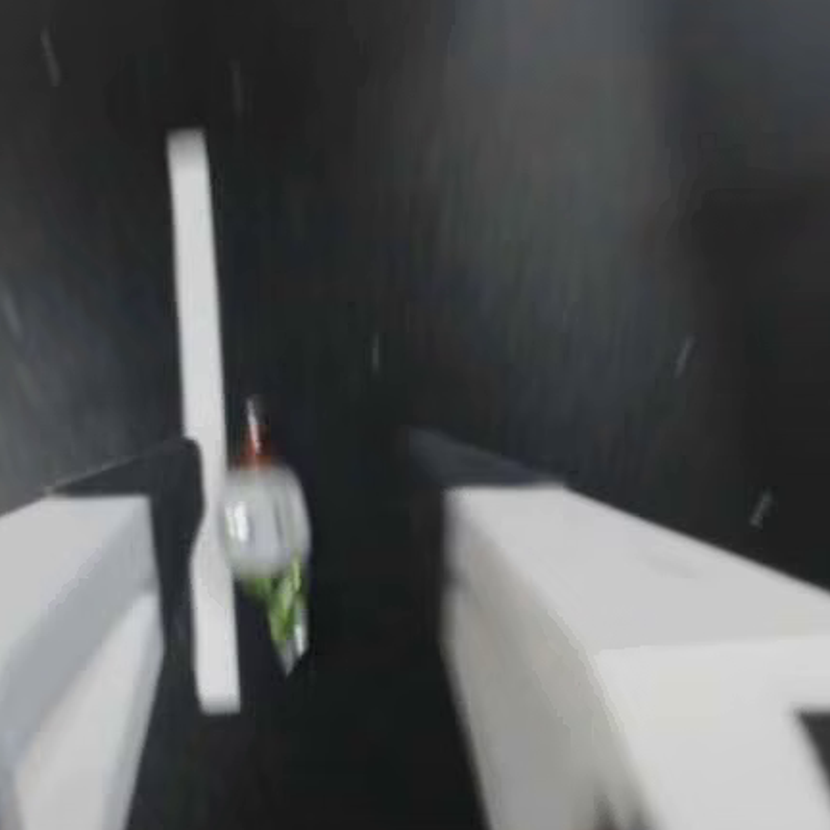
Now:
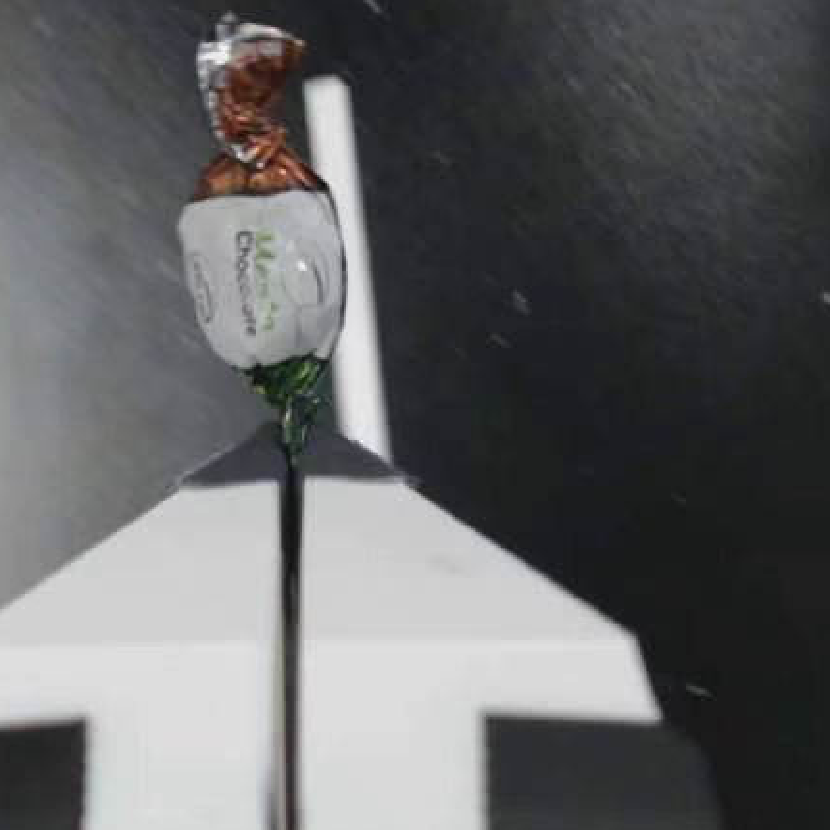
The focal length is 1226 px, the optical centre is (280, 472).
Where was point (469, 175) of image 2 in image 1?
[320, 250]
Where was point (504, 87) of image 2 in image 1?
[355, 171]
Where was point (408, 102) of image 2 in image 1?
[262, 181]
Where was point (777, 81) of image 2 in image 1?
[613, 177]
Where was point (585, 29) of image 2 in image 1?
[432, 123]
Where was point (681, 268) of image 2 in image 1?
[527, 342]
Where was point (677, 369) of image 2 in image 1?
[525, 439]
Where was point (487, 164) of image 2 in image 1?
[337, 240]
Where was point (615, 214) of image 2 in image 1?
[463, 290]
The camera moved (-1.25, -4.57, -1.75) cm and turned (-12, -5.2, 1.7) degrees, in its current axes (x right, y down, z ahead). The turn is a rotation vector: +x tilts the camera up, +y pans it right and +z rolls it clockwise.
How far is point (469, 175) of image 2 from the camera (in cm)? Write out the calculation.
Same point in image 1: (320, 250)
Lens distortion: small
With the camera's turn undone = (320, 250) rotated by (12, 5.2, -1.7) degrees = (427, -36)
Shift in y = -36 − 175 = -211 px
Pixels from centre = -36 − 472 = -508 px
Depth = (focal length × move down − pixels from centre × move ahead) ÷ shift = (1226 × (-4.57) − (-508) × (-1.75)) ÷ (-211) = (-5602.82 − 889) ÷ (-211) = -6491.82 ÷ (-211) = 30.8 cm
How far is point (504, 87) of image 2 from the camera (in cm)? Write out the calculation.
Same point in image 1: (355, 171)
Lens distortion: small
With the camera's turn undone = (355, 171) rotated by (12, 5.2, -1.7) degrees = (465, -129)
Shift in y = -129 − 87 = -216 px
Pixels from centre = -129 − 472 = -601 px
Depth = (focal length × move down − pixels from centre × move ahead) ÷ shift = (1226 × (-4.57) − (-601) × (-1.75)) ÷ (-216) = (-5602.82 − 1051.75) ÷ (-216) = -6654.57 ÷ (-216) = 30.8 cm
